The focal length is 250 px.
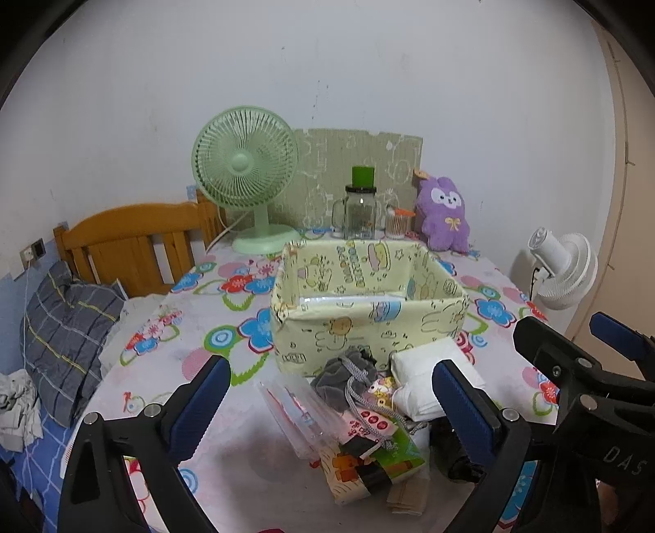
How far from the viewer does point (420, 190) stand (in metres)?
0.61

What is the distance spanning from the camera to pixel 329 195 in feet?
2.16

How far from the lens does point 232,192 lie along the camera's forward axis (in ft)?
1.43

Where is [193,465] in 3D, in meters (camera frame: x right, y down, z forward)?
(-0.123, 0.160, 0.158)

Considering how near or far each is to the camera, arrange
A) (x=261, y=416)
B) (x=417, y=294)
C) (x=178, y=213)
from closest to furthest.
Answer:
(x=261, y=416), (x=417, y=294), (x=178, y=213)

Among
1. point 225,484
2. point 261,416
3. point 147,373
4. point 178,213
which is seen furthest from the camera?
point 178,213

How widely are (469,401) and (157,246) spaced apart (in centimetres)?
90.2

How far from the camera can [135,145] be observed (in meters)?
0.52

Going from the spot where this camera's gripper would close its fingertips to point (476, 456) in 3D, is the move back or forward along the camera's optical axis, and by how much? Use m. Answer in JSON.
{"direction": "back", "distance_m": 0.070}

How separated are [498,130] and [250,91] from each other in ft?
2.38

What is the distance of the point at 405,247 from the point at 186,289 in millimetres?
381

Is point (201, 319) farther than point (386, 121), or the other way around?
point (386, 121)

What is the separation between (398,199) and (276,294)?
0.56 m

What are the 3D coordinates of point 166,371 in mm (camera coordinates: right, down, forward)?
(-203, 104, 251)

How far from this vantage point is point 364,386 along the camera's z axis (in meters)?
0.21

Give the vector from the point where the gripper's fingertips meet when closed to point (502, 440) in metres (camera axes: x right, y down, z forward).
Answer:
(0.054, 0.013, -0.077)

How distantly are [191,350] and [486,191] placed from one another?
84.4 cm

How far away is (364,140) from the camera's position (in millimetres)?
580

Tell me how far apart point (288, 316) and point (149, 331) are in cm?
26.5

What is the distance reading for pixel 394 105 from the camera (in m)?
0.53

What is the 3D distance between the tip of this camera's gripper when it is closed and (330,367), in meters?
0.10

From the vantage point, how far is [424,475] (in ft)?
0.48

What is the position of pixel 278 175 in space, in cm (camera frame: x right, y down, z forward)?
(-9.9, -21.1, 44.0)

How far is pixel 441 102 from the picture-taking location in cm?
50.8

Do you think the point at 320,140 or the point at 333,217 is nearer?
the point at 320,140

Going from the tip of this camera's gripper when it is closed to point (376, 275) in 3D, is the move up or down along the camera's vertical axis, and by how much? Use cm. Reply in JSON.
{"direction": "up", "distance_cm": 5.1}

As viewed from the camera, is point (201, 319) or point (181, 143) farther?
point (181, 143)
